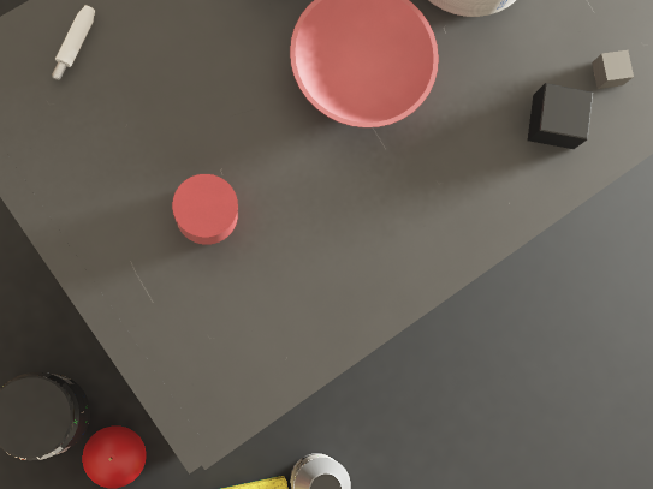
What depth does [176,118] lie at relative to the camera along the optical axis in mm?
626

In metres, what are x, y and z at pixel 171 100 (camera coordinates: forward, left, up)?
(0.627, 0.096, 0.089)

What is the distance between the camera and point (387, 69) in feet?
2.097

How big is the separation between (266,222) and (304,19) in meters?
0.127

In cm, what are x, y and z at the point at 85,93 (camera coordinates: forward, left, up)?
(62.3, 14.7, 9.3)

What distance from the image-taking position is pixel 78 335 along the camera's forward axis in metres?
1.064

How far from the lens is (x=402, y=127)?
2.095 feet

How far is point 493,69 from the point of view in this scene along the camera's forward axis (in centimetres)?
65.0

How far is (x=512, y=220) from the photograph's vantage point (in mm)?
636

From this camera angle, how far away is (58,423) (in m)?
0.953

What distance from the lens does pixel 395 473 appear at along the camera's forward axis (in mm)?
1073

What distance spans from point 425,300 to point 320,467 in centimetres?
40.4
